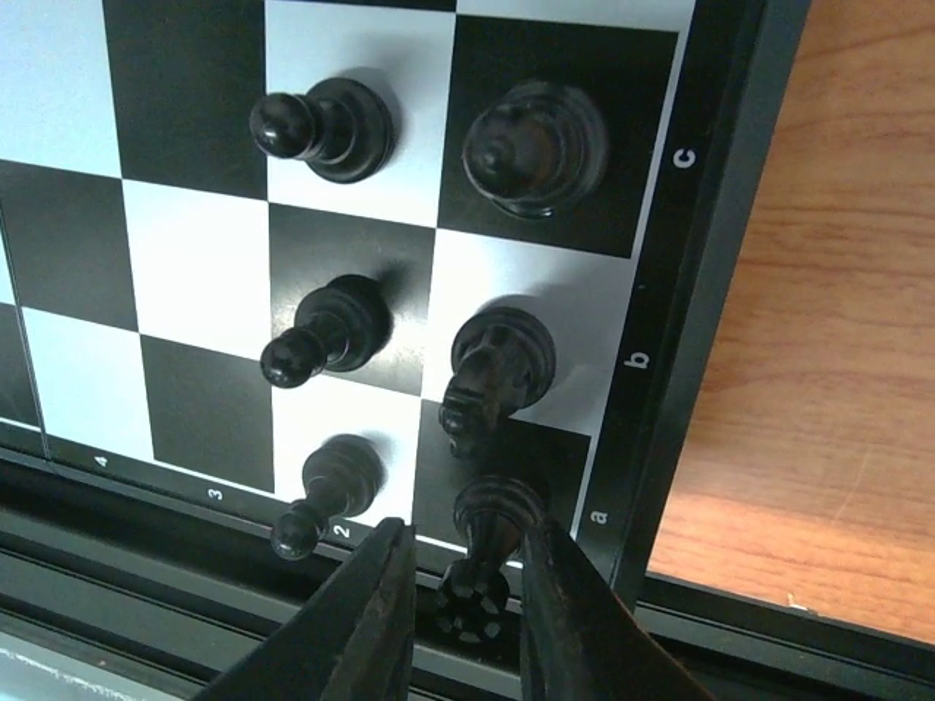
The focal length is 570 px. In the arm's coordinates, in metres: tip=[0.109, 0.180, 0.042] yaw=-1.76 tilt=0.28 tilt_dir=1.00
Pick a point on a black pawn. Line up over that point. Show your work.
Black pawn: at (342, 475)
Spot straight below the gripper: (475, 551)
Offset right in the image ≈ -0.028 m
Offset up in the image ≈ 0.004 m
Image right, in the arm's axes = (cos(yaw), sin(yaw)) = (cos(-1.76), sin(-1.76)) = (-0.188, -0.982)
Image up, in the arm's axes = (-sin(yaw), cos(yaw)) = (0.982, -0.188)
Move = offset right × image right + offset up × image up = -0.028 × (-0.188, -0.982) + 0.004 × (0.982, -0.188) = (0.009, 0.027) m
Goal = tip + move = (0.109, 0.180) + (0.009, 0.027) = (0.118, 0.207) m
Distance to move = √(0.009² + 0.027²) = 0.028 m
Lined up already (within 0.02 m)? 0.028 ≥ 0.02, so no
